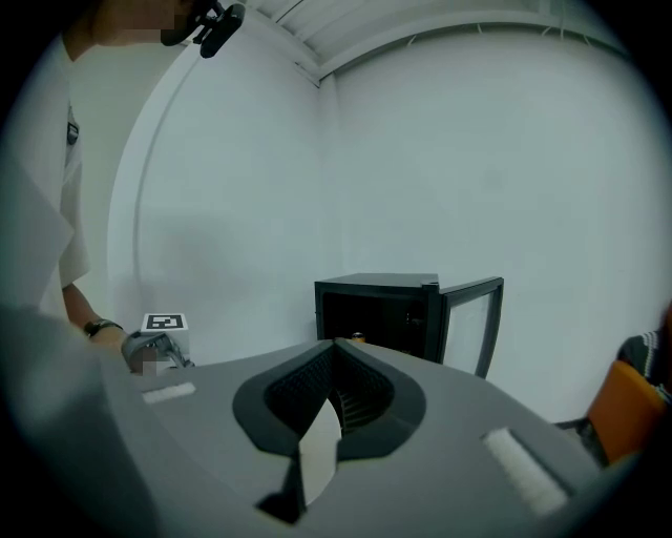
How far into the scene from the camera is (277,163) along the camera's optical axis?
737 millimetres

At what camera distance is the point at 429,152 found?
0.65 m

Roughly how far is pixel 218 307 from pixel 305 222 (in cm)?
61.9

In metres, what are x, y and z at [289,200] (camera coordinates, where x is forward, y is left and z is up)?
(0.806, 0.257, 0.359)

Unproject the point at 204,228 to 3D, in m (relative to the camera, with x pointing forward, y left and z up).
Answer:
(0.485, 0.495, 0.142)

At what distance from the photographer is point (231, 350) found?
54.4cm

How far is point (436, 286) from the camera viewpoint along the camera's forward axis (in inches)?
12.12

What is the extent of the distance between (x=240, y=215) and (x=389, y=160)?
0.82 m

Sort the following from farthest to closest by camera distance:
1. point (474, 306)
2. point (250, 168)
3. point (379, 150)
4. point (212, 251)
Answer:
point (379, 150), point (250, 168), point (212, 251), point (474, 306)

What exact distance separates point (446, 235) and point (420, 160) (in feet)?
1.38

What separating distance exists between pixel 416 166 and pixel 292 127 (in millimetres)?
787

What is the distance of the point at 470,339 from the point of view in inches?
18.38

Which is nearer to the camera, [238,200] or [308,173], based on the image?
[238,200]

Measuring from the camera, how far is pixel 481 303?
41.4cm

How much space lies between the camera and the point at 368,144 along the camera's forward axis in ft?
2.77

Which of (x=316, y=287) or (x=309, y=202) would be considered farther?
(x=309, y=202)

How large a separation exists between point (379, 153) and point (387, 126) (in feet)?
0.66

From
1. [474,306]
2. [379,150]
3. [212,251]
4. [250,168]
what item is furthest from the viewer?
[379,150]

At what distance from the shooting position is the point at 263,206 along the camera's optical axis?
0.68 metres

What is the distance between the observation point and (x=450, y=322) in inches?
12.23

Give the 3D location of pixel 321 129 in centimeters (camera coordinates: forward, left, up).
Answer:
(100.5, 11.5, 105.9)

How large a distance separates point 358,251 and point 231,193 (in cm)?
70.9

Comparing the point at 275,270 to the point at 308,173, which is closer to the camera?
the point at 275,270
